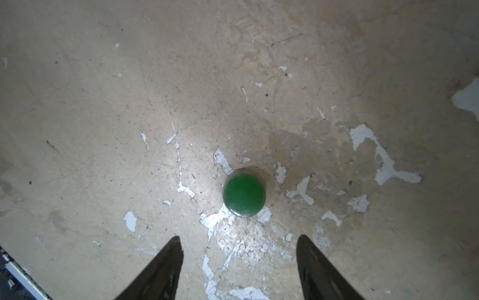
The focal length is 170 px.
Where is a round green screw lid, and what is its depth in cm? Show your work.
Location: (245, 192)
Opposite edges: (222, 192), (265, 192)
Size in pixels = 265 − 222 = 43 px
Real size ≈ 3.2 cm
Depth = focal length × real size ÷ size in pixels = 170 × 3.2 ÷ 43 = 12.7 cm
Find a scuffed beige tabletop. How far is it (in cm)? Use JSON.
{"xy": [103, 104], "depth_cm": 13.9}
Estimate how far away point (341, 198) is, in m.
0.131
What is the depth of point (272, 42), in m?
0.121
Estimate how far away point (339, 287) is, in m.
0.061
